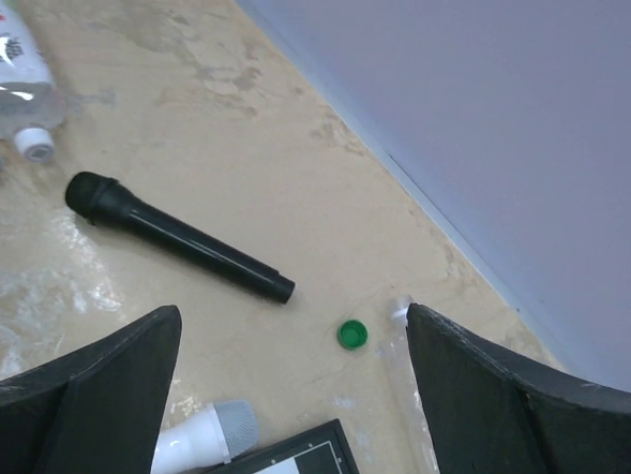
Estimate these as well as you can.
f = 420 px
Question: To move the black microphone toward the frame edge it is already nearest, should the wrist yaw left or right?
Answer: right

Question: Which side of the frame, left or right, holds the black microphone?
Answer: left

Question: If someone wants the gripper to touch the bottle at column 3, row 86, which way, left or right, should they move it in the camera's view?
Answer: left

